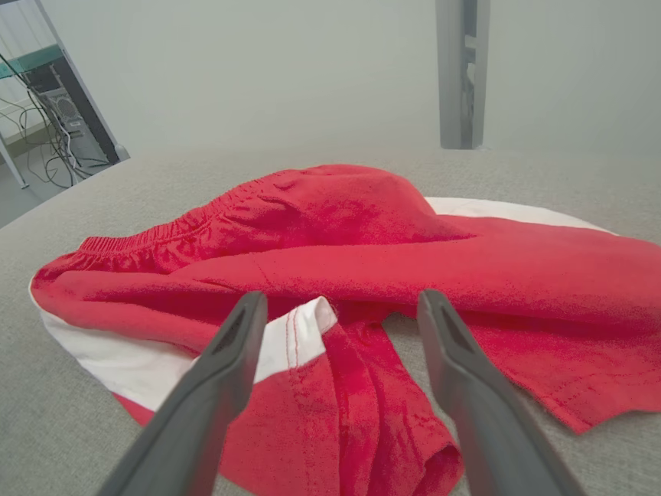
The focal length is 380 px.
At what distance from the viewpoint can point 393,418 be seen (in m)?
0.149

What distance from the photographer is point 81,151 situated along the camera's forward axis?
1325 mm

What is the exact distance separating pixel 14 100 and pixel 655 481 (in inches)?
76.65

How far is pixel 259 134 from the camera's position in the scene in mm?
829

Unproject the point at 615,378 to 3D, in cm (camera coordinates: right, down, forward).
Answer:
(12.3, 5.7, 15.9)

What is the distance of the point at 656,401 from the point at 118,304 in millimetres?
275

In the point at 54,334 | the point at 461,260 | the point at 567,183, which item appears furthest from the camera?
the point at 567,183

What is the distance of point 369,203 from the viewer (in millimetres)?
235

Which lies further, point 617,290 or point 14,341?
point 14,341

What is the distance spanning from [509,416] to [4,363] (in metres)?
0.331

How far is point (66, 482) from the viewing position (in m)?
0.187

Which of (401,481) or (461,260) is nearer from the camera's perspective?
(401,481)

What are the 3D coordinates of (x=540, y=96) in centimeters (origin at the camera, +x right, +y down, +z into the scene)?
(30.3, -21.8, 52.6)

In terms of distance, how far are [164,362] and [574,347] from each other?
0.691 ft

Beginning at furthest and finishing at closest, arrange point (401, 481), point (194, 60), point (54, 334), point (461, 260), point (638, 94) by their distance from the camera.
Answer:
point (194, 60) > point (638, 94) > point (54, 334) > point (461, 260) > point (401, 481)

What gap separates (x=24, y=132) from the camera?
1.470 meters

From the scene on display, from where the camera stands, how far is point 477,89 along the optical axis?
567 millimetres

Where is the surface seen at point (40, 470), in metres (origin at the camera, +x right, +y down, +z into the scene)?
(-0.154, 0.118, 0.195)

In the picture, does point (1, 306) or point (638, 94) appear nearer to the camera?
point (1, 306)

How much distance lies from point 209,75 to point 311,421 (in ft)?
2.690

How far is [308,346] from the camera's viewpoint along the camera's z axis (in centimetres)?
14.9

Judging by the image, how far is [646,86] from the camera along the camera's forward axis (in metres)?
0.452

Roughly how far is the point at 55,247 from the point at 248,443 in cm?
35.3
